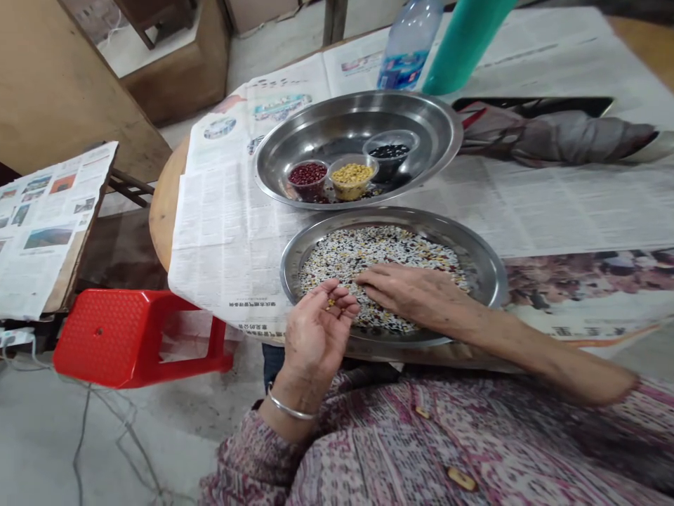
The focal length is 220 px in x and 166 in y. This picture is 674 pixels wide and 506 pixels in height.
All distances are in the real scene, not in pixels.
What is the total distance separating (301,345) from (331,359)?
0.126 ft

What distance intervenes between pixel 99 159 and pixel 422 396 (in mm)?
1251

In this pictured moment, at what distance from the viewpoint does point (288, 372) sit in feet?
0.774

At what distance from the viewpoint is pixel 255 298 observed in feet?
1.190

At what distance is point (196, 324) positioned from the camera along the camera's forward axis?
2.734 ft

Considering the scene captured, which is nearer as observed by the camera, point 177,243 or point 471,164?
point 177,243

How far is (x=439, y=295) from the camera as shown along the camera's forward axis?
30.0 centimetres

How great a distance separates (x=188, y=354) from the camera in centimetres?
77.8

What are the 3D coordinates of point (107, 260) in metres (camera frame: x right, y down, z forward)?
(-1.298, 0.057, 0.928)

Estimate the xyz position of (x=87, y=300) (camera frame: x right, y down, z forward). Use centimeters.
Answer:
(-67.2, 18.2, 41.2)

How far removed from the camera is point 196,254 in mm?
390

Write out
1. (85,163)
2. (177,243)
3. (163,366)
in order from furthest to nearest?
(85,163), (163,366), (177,243)

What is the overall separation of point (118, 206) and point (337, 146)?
154.8 cm

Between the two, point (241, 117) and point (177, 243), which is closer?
point (177, 243)

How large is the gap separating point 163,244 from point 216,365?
0.604 metres

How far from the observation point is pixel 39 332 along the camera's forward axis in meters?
0.447

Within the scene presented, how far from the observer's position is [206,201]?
17.30 inches

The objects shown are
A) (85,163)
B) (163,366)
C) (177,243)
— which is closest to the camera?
(177,243)

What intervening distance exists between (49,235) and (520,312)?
1.203 metres

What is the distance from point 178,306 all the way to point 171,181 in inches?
17.38

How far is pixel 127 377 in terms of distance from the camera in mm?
355

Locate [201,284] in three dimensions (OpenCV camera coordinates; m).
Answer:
(-0.237, 0.079, 0.365)

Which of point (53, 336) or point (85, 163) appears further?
point (85, 163)
